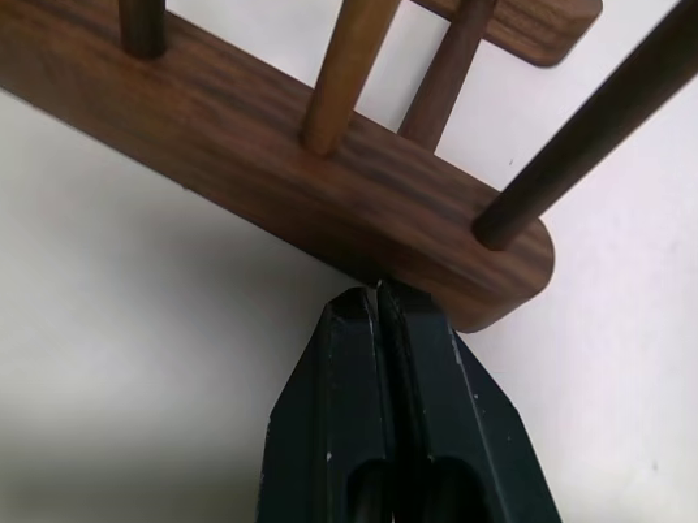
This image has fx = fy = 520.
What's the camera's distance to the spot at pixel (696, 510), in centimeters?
10.8 centimetres
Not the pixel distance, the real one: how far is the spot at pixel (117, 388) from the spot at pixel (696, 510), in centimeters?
11.8 centimetres
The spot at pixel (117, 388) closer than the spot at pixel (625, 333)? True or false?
true
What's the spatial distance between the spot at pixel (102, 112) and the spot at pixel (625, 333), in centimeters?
12.4 centimetres
